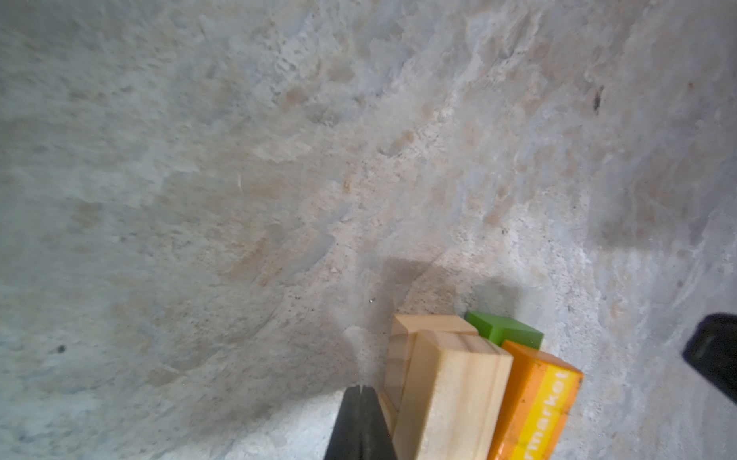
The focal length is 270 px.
Looking at this photo, is the spot at pixel (x=426, y=431) or the spot at pixel (x=356, y=311) farther from where the picture was taken?
From the camera's viewpoint, the farther of the spot at pixel (x=426, y=431) and the spot at pixel (x=356, y=311) is the spot at pixel (x=356, y=311).
Looking at this photo, is the spot at pixel (x=378, y=299) or the spot at pixel (x=589, y=438) farther from where the picture was taken?
From the camera's viewpoint, the farther of the spot at pixel (x=378, y=299) and the spot at pixel (x=589, y=438) is the spot at pixel (x=589, y=438).
Now find how far the spot at pixel (x=426, y=431) is from the spot at pixel (x=179, y=26).
The distance from the spot at pixel (x=179, y=26) to the spot at pixel (x=426, y=431) is 0.132 m.
